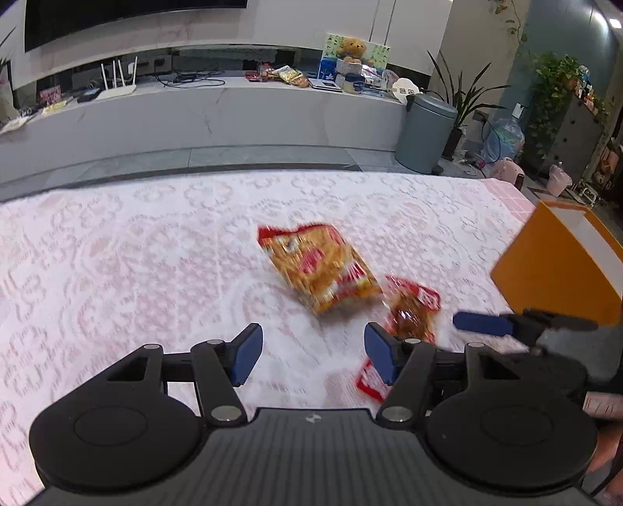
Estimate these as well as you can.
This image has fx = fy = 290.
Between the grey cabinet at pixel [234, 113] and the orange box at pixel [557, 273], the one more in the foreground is the orange box.
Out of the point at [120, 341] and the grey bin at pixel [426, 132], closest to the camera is the point at [120, 341].
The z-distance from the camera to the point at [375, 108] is 1312 millimetres.
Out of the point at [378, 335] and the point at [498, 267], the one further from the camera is the point at [498, 267].
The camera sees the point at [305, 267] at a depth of 221 millimetres.
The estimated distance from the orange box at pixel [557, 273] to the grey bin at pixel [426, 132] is 1287 millimetres.
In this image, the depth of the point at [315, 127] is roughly 1330 millimetres.
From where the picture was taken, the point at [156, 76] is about 1069 millimetres away.
